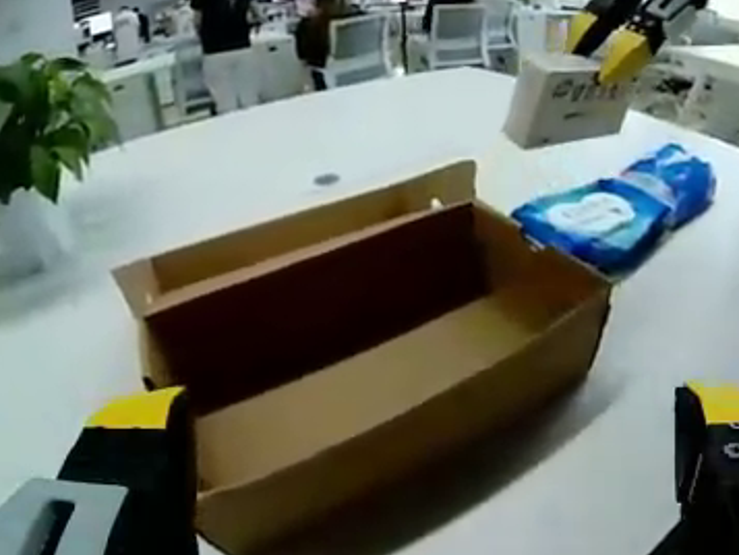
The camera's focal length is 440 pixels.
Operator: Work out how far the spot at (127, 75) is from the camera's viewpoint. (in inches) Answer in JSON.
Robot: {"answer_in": 98.7}
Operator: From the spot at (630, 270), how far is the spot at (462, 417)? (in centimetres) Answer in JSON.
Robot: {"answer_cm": 27.5}
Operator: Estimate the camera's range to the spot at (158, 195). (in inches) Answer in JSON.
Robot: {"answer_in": 26.8}
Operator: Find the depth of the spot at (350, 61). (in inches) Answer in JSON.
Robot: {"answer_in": 102.0}
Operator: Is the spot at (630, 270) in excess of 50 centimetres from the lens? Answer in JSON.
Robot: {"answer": false}
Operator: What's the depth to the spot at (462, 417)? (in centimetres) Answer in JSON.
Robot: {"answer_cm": 23.4}
